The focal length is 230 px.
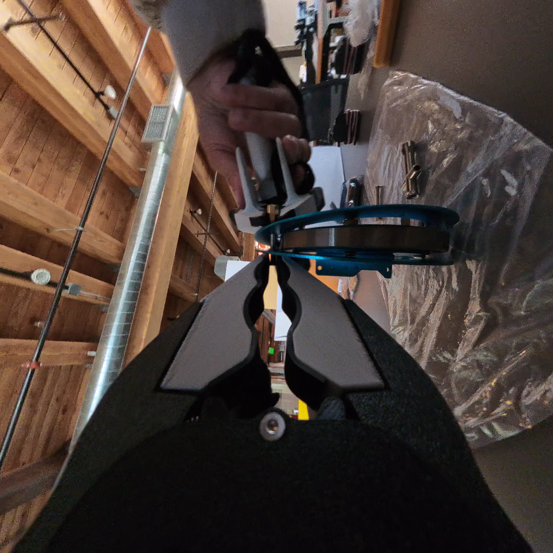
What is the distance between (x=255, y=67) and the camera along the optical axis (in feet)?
0.576

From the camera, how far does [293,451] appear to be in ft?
0.157

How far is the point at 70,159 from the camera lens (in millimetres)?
2613

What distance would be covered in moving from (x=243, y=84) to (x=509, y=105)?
162mm

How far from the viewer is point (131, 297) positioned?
2656 millimetres

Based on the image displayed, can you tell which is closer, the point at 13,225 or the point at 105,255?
the point at 13,225

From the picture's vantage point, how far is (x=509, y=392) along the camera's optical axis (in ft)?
0.316

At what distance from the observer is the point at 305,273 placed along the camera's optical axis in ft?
0.368

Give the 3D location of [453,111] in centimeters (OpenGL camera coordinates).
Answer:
(10.4, 9.6, -13.5)

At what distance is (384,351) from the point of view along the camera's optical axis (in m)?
0.074

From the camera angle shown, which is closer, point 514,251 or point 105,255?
point 514,251

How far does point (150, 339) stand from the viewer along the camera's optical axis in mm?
3002

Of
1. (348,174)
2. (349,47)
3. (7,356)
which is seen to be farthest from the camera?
(7,356)

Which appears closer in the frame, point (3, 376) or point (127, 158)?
point (3, 376)

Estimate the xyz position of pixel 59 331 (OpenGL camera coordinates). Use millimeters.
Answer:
(-2363, -605, -2530)

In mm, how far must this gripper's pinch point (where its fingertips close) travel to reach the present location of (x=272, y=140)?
112

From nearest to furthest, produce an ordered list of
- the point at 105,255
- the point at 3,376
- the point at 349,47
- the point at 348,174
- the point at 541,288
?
the point at 541,288 → the point at 349,47 → the point at 348,174 → the point at 3,376 → the point at 105,255

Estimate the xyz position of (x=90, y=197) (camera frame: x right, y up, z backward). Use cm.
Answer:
(-176.5, 74.8, -220.2)

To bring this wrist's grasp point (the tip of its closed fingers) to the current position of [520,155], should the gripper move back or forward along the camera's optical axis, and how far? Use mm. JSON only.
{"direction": "back", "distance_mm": 59}

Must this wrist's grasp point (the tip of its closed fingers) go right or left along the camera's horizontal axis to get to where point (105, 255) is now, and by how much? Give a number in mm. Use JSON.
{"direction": "left", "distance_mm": 2051}

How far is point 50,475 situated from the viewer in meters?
2.117

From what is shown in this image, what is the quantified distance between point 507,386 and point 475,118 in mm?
128

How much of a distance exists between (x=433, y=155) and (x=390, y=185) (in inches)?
3.10

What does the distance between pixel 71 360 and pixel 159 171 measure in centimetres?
246.3

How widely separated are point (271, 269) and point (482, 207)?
1.285 m

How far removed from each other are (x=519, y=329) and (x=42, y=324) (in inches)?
105.27

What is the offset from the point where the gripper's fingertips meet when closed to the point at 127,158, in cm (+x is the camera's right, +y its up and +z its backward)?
(-196.6, 153.7, -290.7)
